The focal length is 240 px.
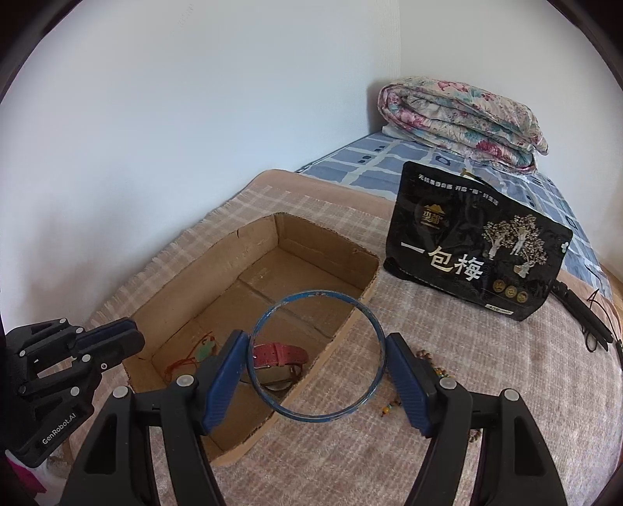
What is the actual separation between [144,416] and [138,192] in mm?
375

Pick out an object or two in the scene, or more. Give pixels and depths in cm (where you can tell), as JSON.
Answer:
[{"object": "red cord", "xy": [170, 371]}, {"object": "blue bangle", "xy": [317, 296]}, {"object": "open cardboard box", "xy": [343, 331], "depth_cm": 20.7}, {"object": "red-strap watch", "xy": [278, 354], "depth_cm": 18.0}, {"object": "black snack bag", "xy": [479, 249], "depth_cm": 23.4}, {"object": "folded floral quilt", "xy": [463, 117], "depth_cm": 65.5}]

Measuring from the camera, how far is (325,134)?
675 millimetres

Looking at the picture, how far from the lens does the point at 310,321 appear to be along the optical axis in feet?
0.863

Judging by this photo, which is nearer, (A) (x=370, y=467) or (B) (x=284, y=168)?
(A) (x=370, y=467)

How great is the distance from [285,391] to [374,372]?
0.090 m

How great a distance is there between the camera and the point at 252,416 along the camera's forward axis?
19.0cm

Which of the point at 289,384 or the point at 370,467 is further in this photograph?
the point at 289,384

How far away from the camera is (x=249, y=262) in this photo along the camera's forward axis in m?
0.320

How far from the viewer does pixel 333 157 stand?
69.1cm

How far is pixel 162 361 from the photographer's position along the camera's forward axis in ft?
0.733

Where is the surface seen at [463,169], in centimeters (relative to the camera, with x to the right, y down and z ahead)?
(51.1, -34.5, 64.8)

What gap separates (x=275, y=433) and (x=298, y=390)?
0.058 meters

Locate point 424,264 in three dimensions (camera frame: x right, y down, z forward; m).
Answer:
(0.136, -0.008, 0.274)

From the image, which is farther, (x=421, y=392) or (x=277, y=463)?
(x=277, y=463)

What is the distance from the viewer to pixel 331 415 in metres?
0.097

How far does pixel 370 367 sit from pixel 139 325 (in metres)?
0.252

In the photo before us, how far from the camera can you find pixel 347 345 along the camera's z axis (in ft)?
0.810
